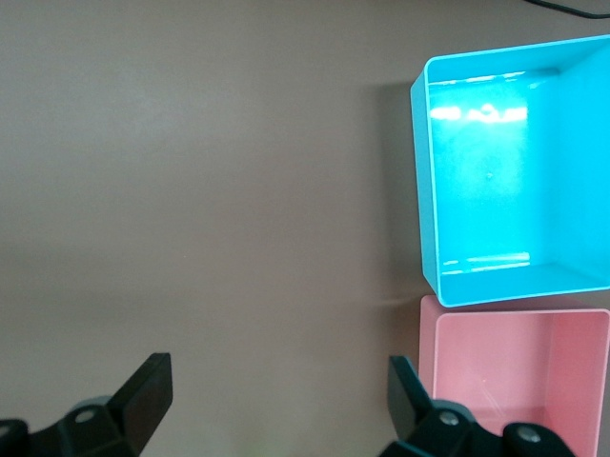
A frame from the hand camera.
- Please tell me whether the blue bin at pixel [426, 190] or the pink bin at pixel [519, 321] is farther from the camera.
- I think the pink bin.
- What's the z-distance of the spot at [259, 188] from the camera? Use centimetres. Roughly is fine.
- It's about 56 centimetres away.
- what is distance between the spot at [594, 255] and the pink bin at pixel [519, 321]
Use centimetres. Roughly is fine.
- They're about 15 centimetres apart.
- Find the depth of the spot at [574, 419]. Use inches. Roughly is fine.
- 22 inches or so.
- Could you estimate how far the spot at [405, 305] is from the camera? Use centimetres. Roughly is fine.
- Its depth is about 59 centimetres.
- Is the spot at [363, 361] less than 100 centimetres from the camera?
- Yes
